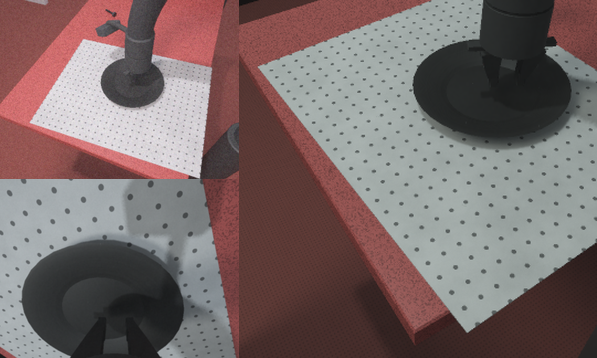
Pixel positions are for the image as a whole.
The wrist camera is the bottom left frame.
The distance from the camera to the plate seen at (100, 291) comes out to 0.130 m.
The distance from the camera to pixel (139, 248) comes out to 0.113 m.
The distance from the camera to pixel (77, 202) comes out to 0.096 m.
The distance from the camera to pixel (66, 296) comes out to 0.133 m.
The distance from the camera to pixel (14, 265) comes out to 0.120 m.
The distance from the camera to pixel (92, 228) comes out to 0.105 m.
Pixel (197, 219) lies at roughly 0.103 m from the camera.
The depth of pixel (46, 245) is 0.111 m.
